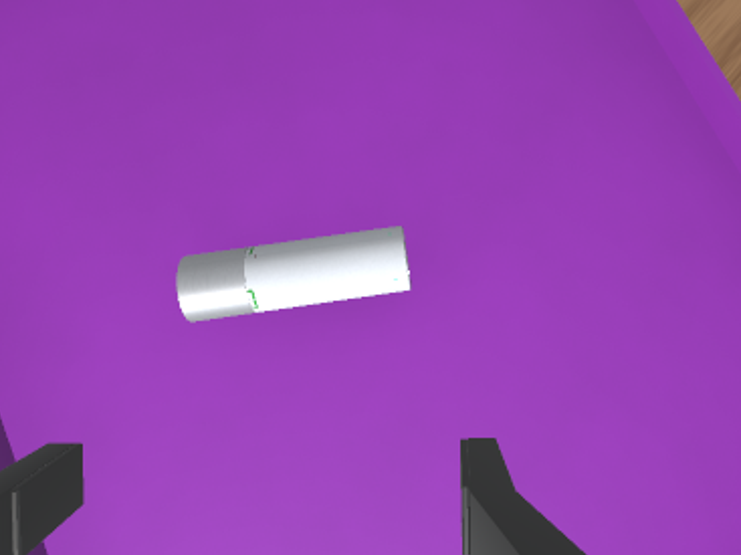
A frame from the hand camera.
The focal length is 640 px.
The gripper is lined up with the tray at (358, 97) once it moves 0.1 inches to the right and 3.5 inches up.
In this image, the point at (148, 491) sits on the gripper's left.
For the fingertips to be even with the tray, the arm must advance 4.0 inches.
